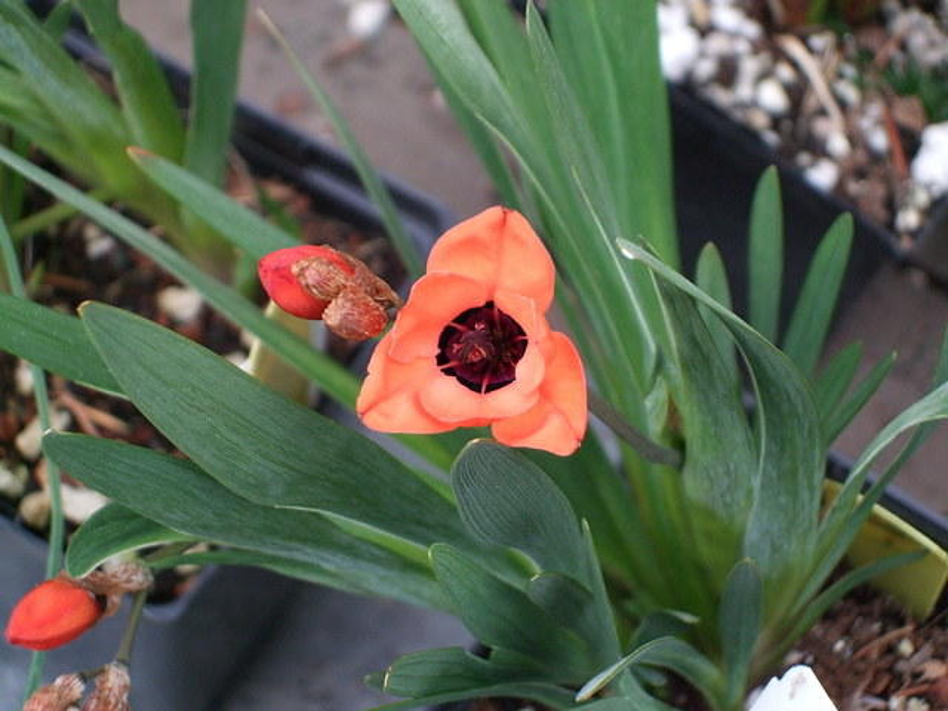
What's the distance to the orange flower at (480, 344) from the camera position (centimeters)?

42.8 centimeters.

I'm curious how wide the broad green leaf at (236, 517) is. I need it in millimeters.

18 millimeters.

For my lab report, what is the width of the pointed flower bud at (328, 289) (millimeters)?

16 millimeters.

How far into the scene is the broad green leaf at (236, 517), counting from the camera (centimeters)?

46.4 centimeters.

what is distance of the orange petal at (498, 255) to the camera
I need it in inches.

16.1 inches.

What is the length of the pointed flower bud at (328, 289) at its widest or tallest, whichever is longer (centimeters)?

3.1 centimeters.

